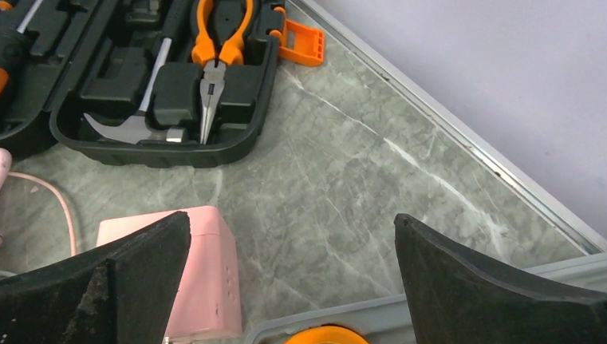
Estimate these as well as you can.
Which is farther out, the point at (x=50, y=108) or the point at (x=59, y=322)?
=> point at (x=50, y=108)
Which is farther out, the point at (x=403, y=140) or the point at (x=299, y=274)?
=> point at (x=403, y=140)
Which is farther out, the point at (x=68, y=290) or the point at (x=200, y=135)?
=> point at (x=200, y=135)
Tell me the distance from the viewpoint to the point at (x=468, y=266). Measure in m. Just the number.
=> 0.086
